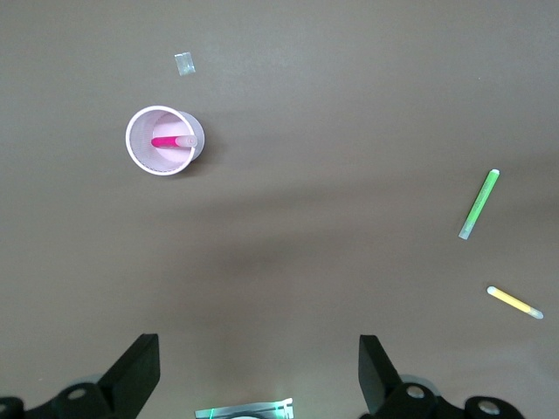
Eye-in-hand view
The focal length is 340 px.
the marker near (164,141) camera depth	495mm
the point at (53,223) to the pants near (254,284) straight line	no pants visible
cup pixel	(134,148)
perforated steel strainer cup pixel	not in this picture
